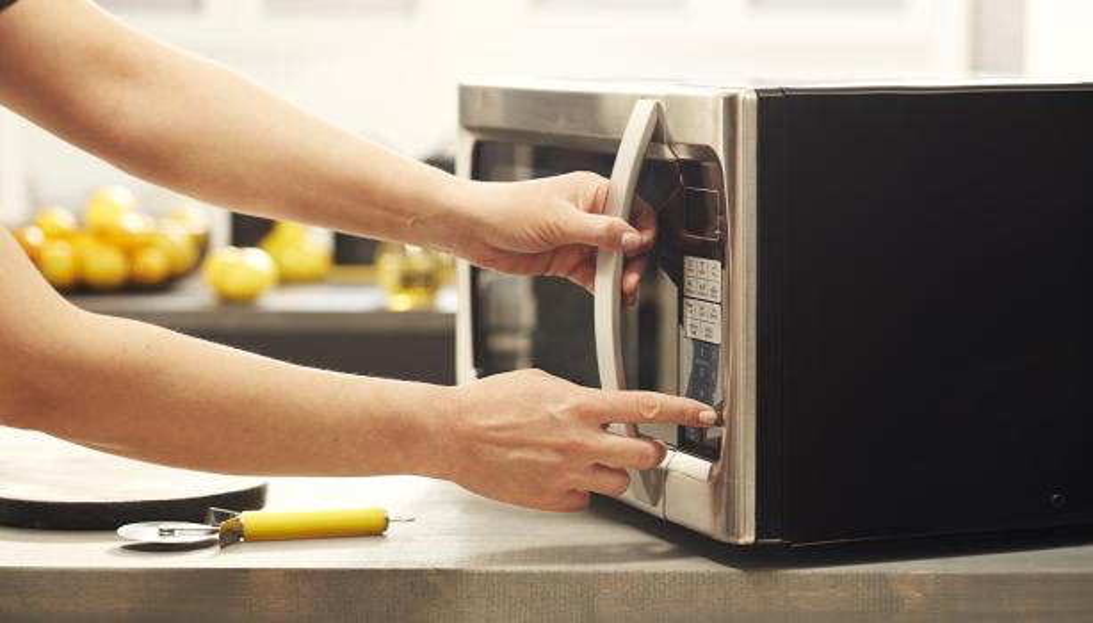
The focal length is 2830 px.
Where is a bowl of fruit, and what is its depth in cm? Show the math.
Pixel: (114, 244)
Edges: (22, 244), (207, 242)
Apparent span = sqrt((207 - 22)^2 + (244 - 242)^2) = 185 px
Actual span ≈ 25.4 cm
Depth = focal length * actual span / apparent span = 2830 * 25.4 / 185 = 388.6 cm
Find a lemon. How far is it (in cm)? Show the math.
Pixel: (239, 273)
Edges: (203, 271), (275, 275)
Apparent span = sqrt((275 - 203)^2 + (275 - 271)^2) = 72 px
Actual span ≈ 9.4 cm
Depth = focal length * actual span / apparent span = 2830 * 9.4 / 72 = 369.5 cm
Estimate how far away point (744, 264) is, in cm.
185.0
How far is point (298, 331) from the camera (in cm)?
369.6
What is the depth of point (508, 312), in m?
2.190
